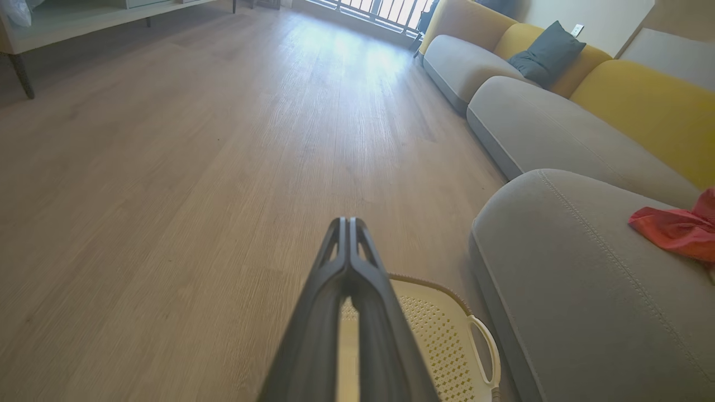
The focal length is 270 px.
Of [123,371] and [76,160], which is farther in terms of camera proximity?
[76,160]

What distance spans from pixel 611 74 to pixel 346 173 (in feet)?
5.321

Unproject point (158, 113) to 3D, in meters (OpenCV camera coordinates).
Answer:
(-0.675, -0.274, 0.924)

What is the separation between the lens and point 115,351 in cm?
42.0

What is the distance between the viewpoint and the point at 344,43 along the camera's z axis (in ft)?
8.109

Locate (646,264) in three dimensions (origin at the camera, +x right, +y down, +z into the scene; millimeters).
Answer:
(448, 110, 397)

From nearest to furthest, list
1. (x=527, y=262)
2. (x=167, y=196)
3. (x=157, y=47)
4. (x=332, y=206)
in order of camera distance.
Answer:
(x=527, y=262)
(x=167, y=196)
(x=332, y=206)
(x=157, y=47)

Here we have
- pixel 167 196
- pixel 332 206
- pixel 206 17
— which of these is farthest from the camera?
pixel 206 17

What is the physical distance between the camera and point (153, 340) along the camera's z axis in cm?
44.7

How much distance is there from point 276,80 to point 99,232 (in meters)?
1.087

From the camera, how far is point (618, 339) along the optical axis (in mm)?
364

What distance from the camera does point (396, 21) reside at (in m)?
3.297

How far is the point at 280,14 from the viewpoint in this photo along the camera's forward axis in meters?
2.605

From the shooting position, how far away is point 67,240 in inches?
20.83

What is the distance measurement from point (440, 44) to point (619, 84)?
1.356 m

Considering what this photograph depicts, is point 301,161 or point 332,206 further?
point 301,161

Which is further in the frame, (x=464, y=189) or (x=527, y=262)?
(x=464, y=189)

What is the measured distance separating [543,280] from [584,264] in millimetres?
78

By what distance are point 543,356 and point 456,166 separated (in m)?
0.936

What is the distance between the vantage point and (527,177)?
2.074ft

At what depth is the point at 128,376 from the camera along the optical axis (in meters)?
0.401

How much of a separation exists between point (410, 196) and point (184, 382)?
2.601 ft

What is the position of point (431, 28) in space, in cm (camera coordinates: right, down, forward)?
(73.2, -158.1, 259.1)
